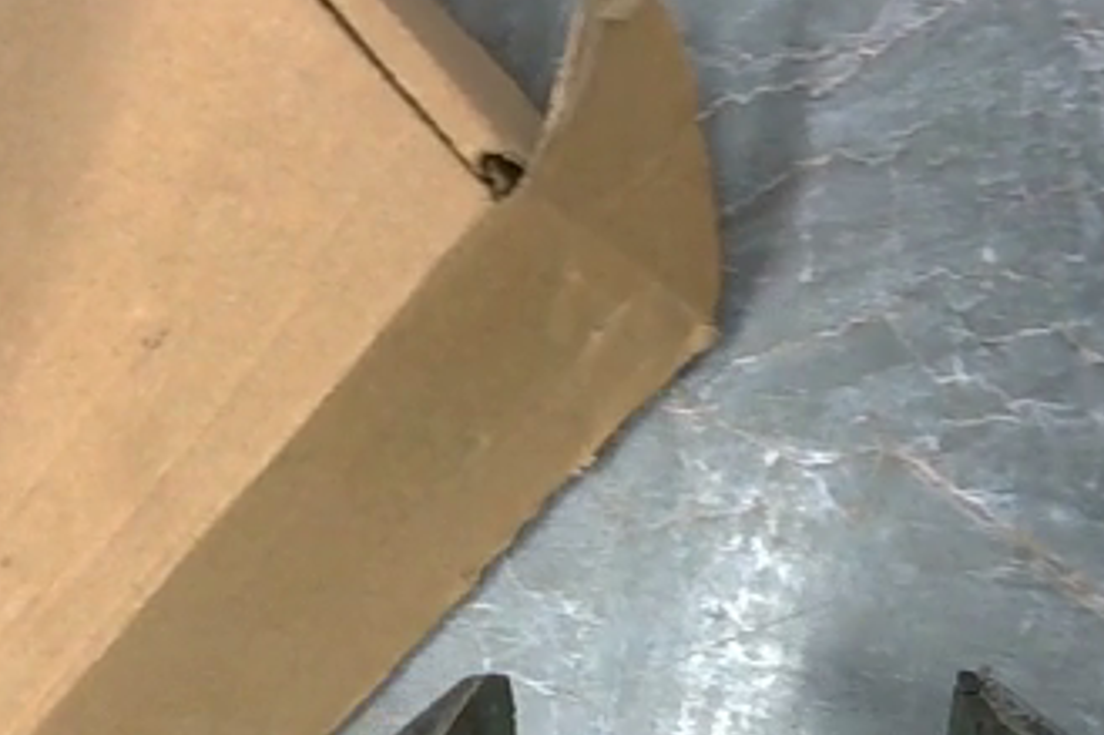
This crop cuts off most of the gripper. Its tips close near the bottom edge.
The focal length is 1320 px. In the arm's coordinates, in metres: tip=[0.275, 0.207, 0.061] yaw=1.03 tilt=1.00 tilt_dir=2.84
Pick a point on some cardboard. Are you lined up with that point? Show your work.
Cardboard: pixel (226, 367)
Where the gripper would land if lowered vertically: (843, 697)
Error right in the image ≈ -0.068 m
Error up in the image ≈ 0.045 m
Image right, in the arm's axes = (cos(yaw), sin(yaw)) = (cos(1.03), sin(1.03)) = (0.515, 0.857)
Image up, in the arm's axes = (-sin(yaw), cos(yaw)) = (-0.857, 0.515)
Move = error right × image right + error up × image up = -0.068 × (0.515, 0.857) + 0.045 × (-0.857, 0.515) = (-0.074, -0.035) m
New position = tip + move = (0.275, 0.207) + (-0.074, -0.035) = (0.201, 0.172) m
Length of the move = √((-0.074)² + (-0.035)²) = 0.082 m
Lined up (within 0.02 m)? 0.082 ≥ 0.02, so no
